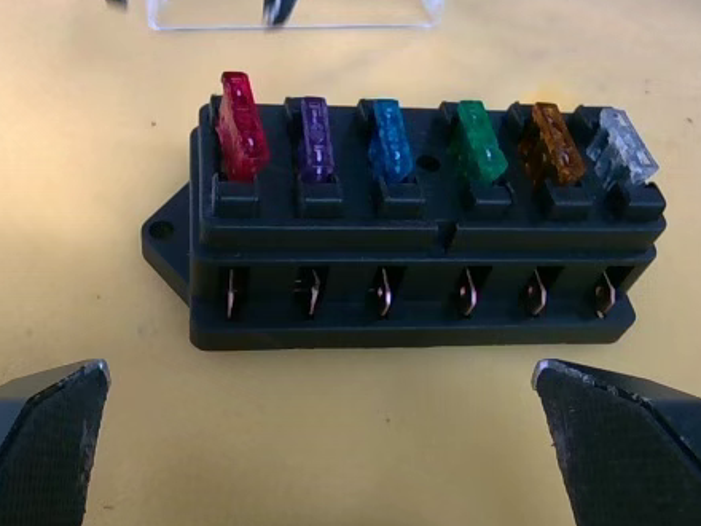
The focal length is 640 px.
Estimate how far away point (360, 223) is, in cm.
12.8
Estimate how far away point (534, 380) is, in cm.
10.9
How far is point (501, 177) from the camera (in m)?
0.136
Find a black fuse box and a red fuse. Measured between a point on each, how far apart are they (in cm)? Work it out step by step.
Black fuse box: pixel (438, 257), depth ≈ 13.4 cm
Red fuse: pixel (239, 129), depth ≈ 13.1 cm
Offset across the image ≈ 4.9 cm
Depth offset = 13.4 - 13.1 = 0.3 cm
Distance = √(offset across the image² + depth offset²) = √(4.9² + 0.3²) = 4.9 cm
